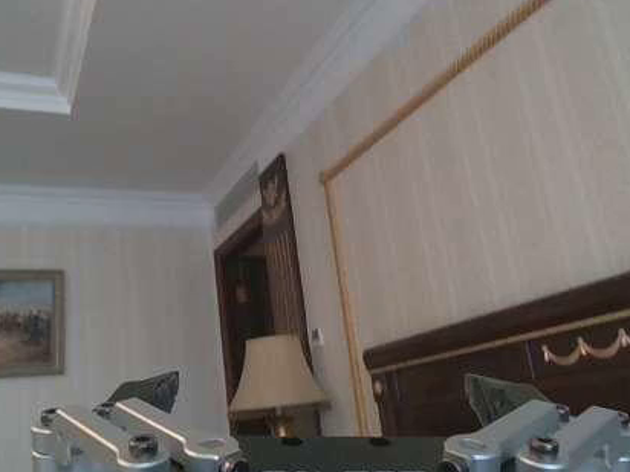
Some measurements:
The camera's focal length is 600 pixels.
less depth (the spot at 424,151 vs the spot at 598,202)	the spot at 598,202
direct distance the spot at 424,151–the spot at 598,202	0.71 m
the spot at 130,246 distance from viewpoint	3.77 m
depth reading for the spot at 149,181	3.74 m
depth reading for the spot at 421,216	2.07 m
camera proximity the spot at 324,417 vs the spot at 3,226	the spot at 324,417
direct distance the spot at 130,246–the spot at 149,181	0.44 m
